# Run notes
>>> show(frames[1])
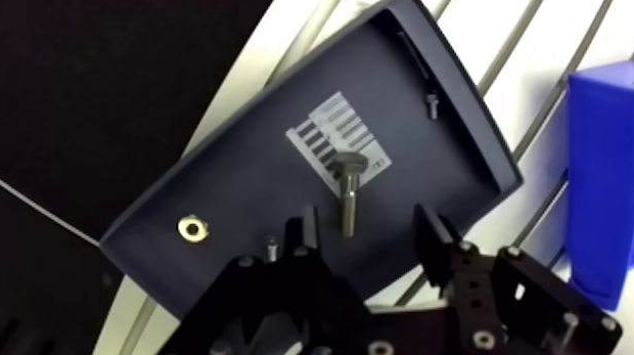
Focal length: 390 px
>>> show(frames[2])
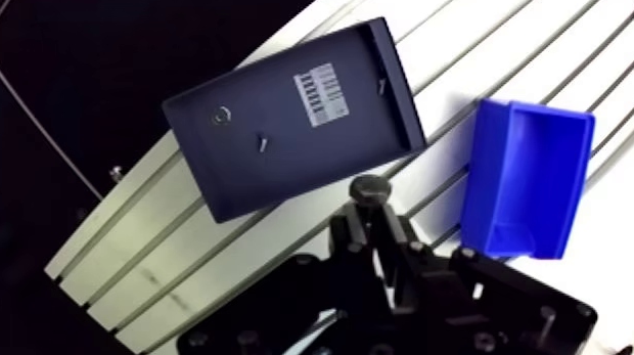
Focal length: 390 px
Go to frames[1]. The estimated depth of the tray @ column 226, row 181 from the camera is 21.1 centimetres.
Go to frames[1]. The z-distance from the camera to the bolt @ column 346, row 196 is 21.0 centimetres.
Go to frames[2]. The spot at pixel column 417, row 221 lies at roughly 40.4 centimetres from the camera.
